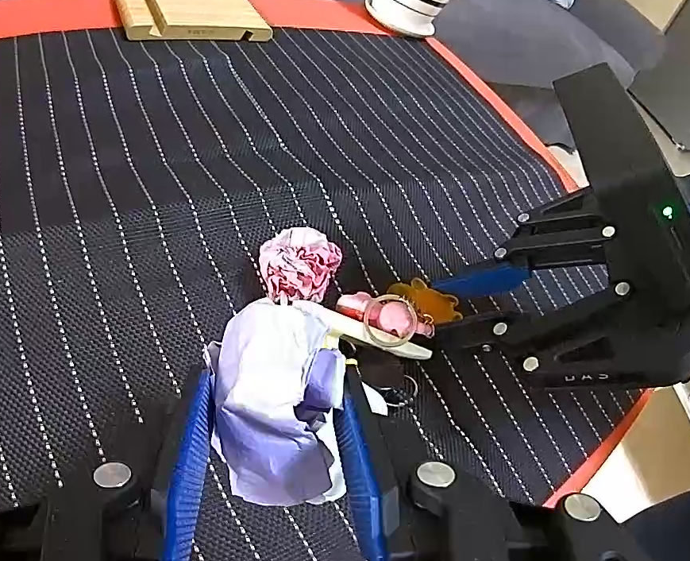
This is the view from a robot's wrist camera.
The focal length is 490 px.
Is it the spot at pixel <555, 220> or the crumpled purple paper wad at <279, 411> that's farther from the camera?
spot at pixel <555, 220>
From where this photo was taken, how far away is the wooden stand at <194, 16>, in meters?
0.350
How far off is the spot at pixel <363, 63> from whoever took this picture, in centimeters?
43.1
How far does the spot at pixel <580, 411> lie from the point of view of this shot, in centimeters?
28.6
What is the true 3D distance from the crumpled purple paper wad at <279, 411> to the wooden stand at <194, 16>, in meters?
0.362
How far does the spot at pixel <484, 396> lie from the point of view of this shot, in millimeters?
262
